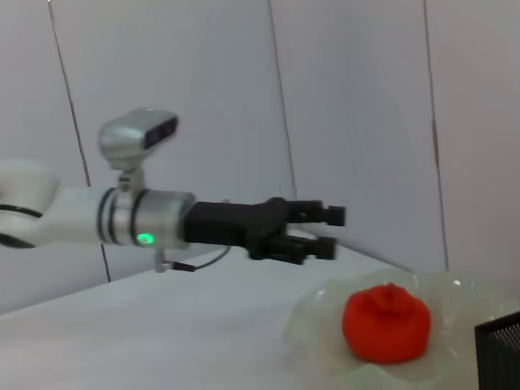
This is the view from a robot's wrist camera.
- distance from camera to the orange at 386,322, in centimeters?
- 51.0 centimeters
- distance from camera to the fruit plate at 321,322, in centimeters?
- 57.8 centimeters
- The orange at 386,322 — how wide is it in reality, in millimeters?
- 83 millimeters
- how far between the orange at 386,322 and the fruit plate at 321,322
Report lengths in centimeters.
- 8.8 centimeters
